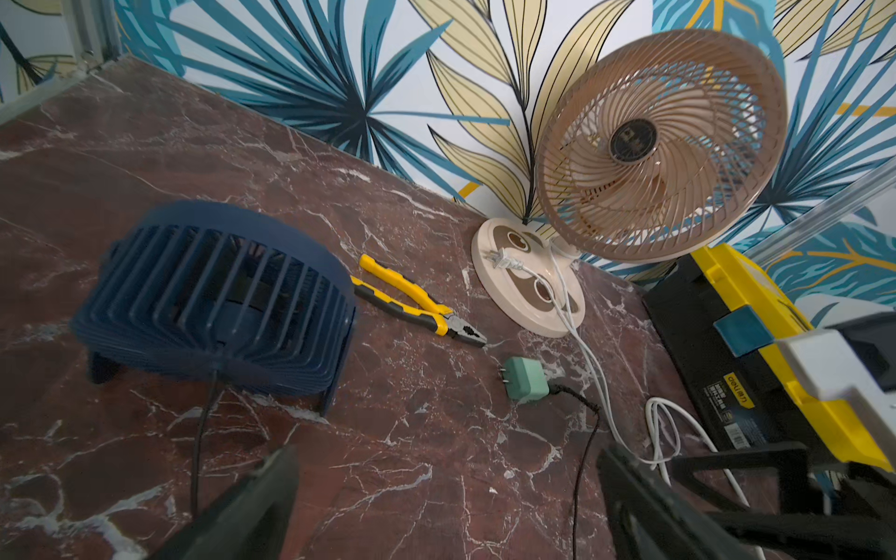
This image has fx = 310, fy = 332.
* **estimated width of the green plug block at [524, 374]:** 0.049 m
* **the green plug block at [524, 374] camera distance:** 0.361 m
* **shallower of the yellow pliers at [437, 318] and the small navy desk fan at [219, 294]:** the small navy desk fan
